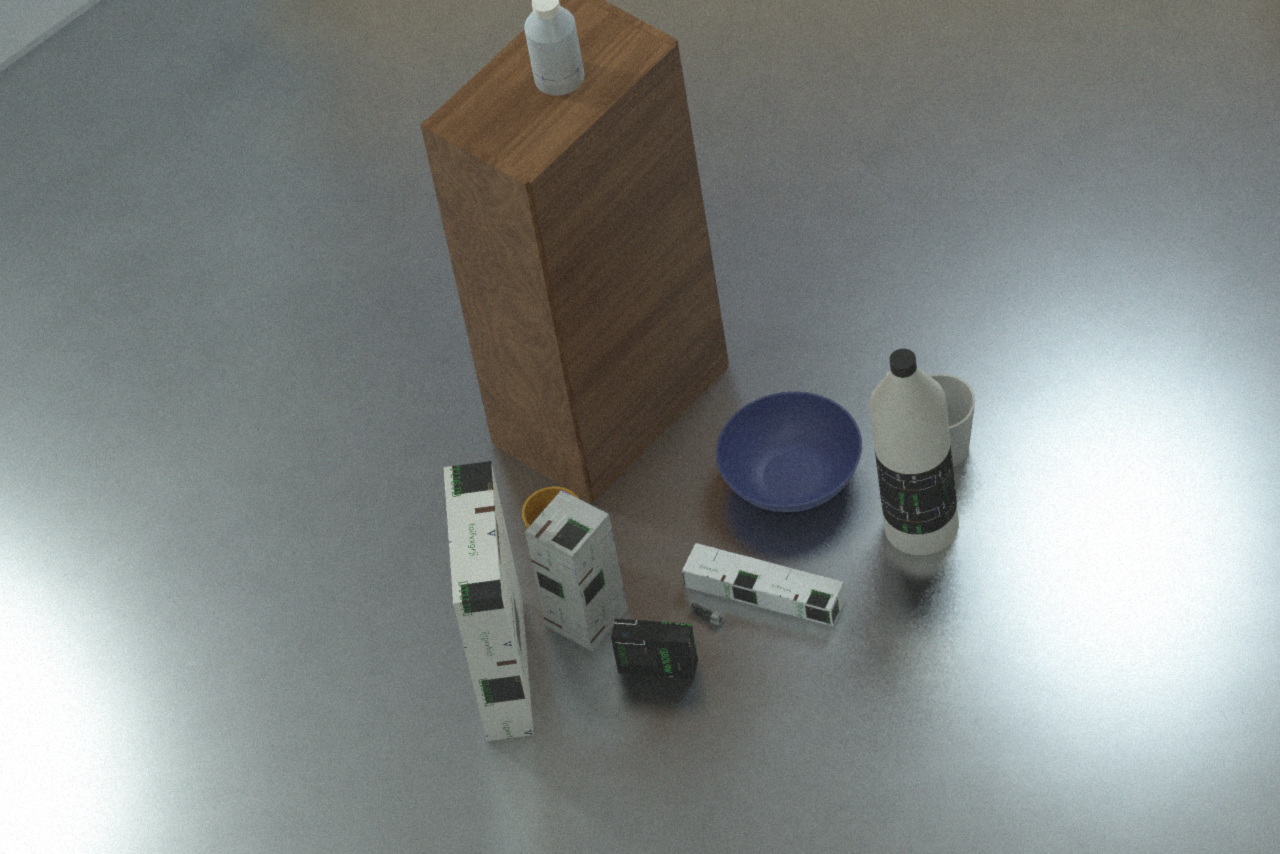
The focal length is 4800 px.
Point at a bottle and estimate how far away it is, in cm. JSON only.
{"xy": [554, 48], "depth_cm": 532.0}
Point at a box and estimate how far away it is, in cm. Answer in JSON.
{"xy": [654, 648], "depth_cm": 553.2}
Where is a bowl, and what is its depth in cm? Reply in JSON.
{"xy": [789, 451], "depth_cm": 575.6}
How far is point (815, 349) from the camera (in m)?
5.856
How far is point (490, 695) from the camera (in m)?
5.476
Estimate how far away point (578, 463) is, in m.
5.693
